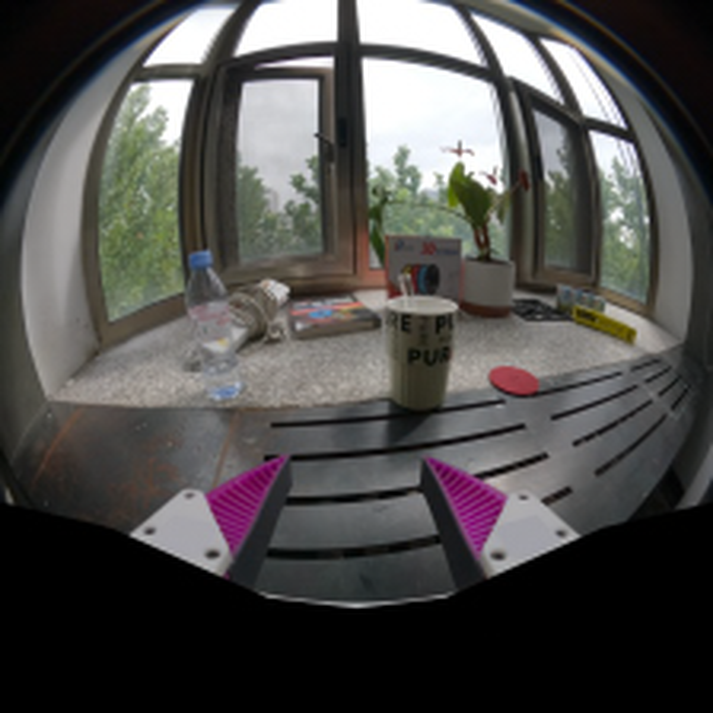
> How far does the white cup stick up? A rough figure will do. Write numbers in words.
one hundred thirty millimetres
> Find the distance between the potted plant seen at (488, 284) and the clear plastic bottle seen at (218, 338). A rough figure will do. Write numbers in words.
six hundred forty-eight millimetres
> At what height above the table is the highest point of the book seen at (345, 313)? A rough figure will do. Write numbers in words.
twenty-four millimetres
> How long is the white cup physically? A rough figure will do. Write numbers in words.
one hundred forty-eight millimetres
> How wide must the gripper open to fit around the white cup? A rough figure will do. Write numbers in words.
eighty-two millimetres
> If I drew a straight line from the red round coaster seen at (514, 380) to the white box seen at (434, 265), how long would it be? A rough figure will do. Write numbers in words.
four hundred thirteen millimetres
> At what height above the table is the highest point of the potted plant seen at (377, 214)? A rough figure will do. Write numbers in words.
three hundred twenty-eight millimetres
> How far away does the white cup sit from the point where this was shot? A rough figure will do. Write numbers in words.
three hundred three millimetres
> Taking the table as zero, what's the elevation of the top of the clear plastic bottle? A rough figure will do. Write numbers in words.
two hundred one millimetres
